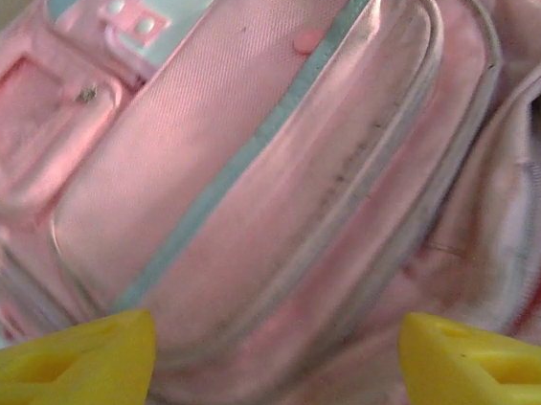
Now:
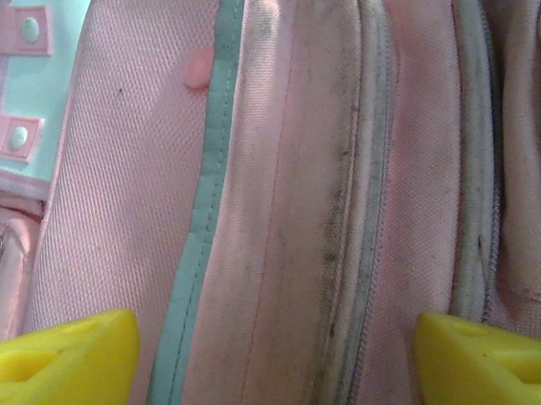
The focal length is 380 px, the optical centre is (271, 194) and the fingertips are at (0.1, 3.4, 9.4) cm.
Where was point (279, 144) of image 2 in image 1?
[338, 106]
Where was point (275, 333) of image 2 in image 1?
[281, 211]
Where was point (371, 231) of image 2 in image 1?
[371, 175]
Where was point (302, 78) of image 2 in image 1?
[372, 74]
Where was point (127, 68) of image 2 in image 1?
[257, 17]
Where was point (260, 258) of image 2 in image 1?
[292, 168]
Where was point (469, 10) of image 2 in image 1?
[488, 83]
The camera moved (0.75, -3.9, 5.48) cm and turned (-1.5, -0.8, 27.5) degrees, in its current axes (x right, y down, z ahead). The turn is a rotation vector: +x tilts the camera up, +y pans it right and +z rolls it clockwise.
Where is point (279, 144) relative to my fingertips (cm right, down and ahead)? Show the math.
In image 1: (338, 106)
Lens distortion: small
Corrected for the turn = (338, 106) rotated by (1.5, 0.8, -27.5) degrees = (293, 73)
Disparity in y = 73 − 144 = -71 px
Pixels from centre = 73 − 194 = -121 px
Depth = (focal length × move down − pixels from centre × move ahead) ÷ disparity = (380 × (-3.9) − (-121) × 5.48) ÷ (-71) = (-1482 − (-663.08)) ÷ (-71) = -818.92 ÷ (-71) = 11.5 cm
Right of the camera = (x − centre x) × depth ÷ focal length = (279 − 271) × 11.5 ÷ 380 = 0.2 cm
Down from the camera = (y − centre y) × depth ÷ focal length = (144 − 194) × 11.5 ÷ 380 = -1.5 cm
Offset = (right, down, depth) − fingertips = (0.2, -1.5, 11.5) − (0.1, 3.4, 9.4) = (0.1, -4.9, 2.1) cm
Between the fingers? no
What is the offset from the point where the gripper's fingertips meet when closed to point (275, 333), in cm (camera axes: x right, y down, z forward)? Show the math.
In image 1: (281, 211)
Lens distortion: small
Corrected for the turn = (281, 211) rotated by (1.5, 0.8, -27.5) degrees = (290, 194)
Disparity in y = 194 − 333 = -139 px
Pixels from centre = 194 − 194 = 0 px
Depth = (focal length × move down − pixels from centre × move ahead) ÷ disparity = (380 × (-3.9) − 0 × 5.48) ÷ (-139) = (-1482 − 0) ÷ (-139) = -1482 ÷ (-139) = 10.7 cm
Right of the camera = (x − centre x) × depth ÷ focal length = (275 − 271) × 10.7 ÷ 380 = 0.1 cm
Down from the camera = (y − centre y) × depth ÷ focal length = (333 − 194) × 10.7 ÷ 380 = 3.9 cm
Offset = (right, down, depth) − fingertips = (0.1, 3.9, 10.7) − (0.1, 3.4, 9.4) = (0.0, 0.5, 1.3) cm
Between the fingers? maybe
